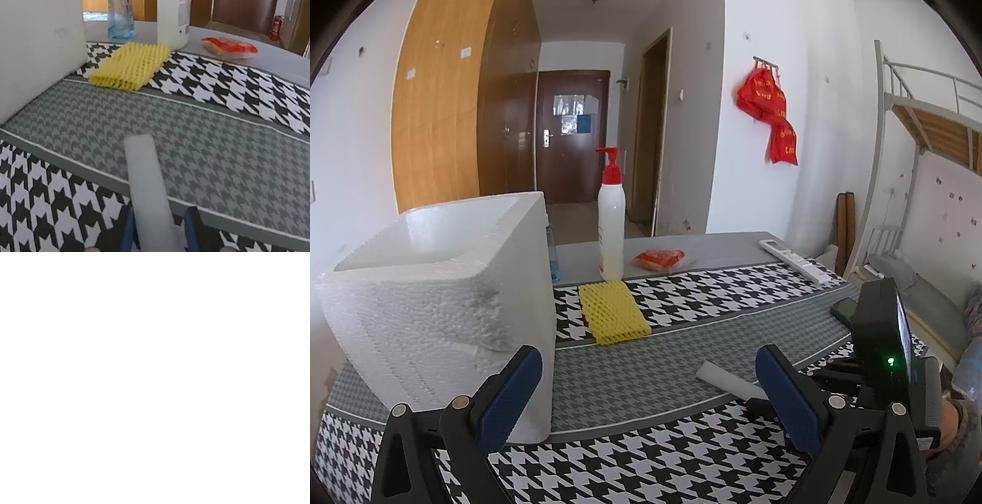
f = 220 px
<question>What's the camera's distance to the small blue spray bottle near 119,11 in cm?</question>
<answer>About 33.3 cm</answer>
<question>Can you see whether the spot at 166,222 or the red packet near 229,45 is farther from the camera?</question>
<answer>The red packet near 229,45</answer>
<question>Looking at this photo, what's the depth of the spot at 87,188 in cm?</question>
<answer>About 14.1 cm</answer>
<question>Find the distance between the long white foam strip near 149,195 and the camera. [cm]</question>
<answer>About 12.9 cm</answer>
<question>I need to know which of the spot at 53,90 and the spot at 126,172 is farther from the camera.</question>
<answer>The spot at 53,90</answer>
<question>Give an estimate of the distance between the long white foam strip near 149,195 and the spot at 166,222. [cm]</question>
<answer>About 2.1 cm</answer>
